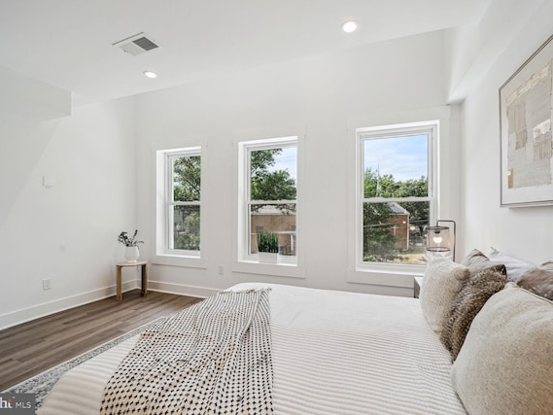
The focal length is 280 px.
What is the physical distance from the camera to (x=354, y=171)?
10.5 ft

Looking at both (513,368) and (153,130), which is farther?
(153,130)

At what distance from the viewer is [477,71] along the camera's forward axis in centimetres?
221

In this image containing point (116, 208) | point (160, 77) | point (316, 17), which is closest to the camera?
point (316, 17)

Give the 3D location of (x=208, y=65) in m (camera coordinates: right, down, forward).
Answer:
(-0.62, -1.29, 2.59)

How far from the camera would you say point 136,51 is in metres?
2.33

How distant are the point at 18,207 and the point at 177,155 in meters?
1.98

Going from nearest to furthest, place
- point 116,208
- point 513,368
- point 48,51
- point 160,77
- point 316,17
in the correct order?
point 513,368
point 316,17
point 48,51
point 160,77
point 116,208

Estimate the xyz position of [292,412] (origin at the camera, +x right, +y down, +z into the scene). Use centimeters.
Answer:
(5, 65, 90)

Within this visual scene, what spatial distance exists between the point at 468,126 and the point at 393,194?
37.9 inches

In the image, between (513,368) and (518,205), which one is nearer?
(513,368)

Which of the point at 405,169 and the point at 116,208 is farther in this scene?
the point at 116,208

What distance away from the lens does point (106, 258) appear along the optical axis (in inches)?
159

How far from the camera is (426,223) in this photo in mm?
3117

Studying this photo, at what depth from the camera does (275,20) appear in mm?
1966

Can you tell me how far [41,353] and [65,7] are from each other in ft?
8.76

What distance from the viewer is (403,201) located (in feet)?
10.4

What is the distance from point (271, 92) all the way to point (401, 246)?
7.99 feet

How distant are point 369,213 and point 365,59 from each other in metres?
1.73

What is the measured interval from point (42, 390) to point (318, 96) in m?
3.60

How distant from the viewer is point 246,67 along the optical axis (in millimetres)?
2619

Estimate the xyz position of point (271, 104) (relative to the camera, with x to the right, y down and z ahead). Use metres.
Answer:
(-0.06, -1.31, 3.61)

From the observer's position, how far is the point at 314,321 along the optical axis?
1601 mm
